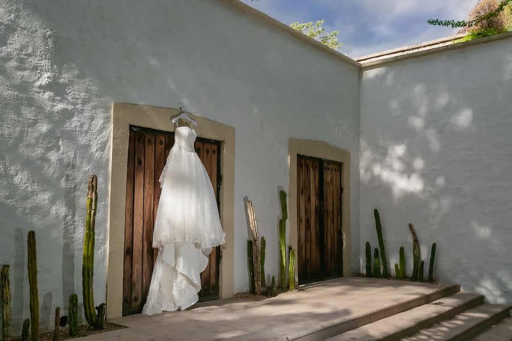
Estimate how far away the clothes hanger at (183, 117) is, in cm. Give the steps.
Opposite edges: (180, 106), (197, 125)
Real size ≈ 26.0 cm
Apparent size = sqrt((197 - 180)^2 + (125 - 106)^2) = 25 px
Focal length ≈ 430 px
Distance from the camera = focal length * real size / apparent size = 430 * 26.0 / 25 = 447.2 cm
